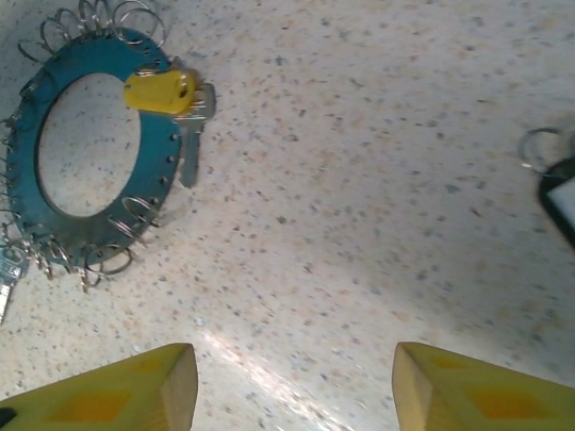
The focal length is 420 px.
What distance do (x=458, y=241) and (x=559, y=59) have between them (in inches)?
2.87

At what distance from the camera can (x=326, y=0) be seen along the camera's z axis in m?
0.186

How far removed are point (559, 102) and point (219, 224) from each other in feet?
0.473

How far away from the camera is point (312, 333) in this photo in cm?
17.2

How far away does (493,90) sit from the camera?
0.152 meters

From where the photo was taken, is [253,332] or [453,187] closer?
[453,187]

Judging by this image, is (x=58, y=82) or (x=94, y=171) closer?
(x=94, y=171)

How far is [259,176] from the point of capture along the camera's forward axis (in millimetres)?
191

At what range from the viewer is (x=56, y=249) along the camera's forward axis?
0.784 feet

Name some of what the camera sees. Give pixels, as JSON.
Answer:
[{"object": "flat grey metal hoop keyring", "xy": [21, 168]}]

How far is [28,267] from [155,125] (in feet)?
0.406

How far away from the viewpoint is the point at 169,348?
0.088 metres

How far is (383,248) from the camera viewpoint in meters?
0.164

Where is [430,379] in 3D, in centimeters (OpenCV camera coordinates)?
(2.5, 2.8, 7.2)

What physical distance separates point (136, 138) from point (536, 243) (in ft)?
0.636

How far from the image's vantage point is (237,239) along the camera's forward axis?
7.55 inches

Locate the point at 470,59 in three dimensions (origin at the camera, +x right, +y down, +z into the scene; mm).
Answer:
(70, -60, 157)
